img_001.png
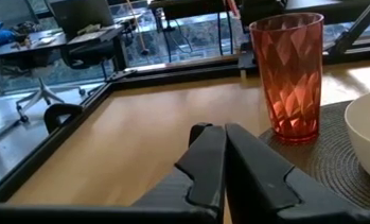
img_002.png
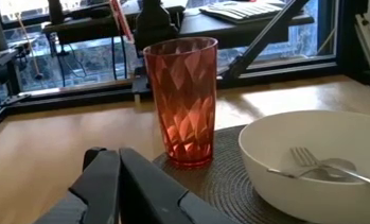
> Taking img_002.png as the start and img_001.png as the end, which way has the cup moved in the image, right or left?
Right.
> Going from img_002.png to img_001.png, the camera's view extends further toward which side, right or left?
Left.
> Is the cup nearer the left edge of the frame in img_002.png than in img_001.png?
Yes.
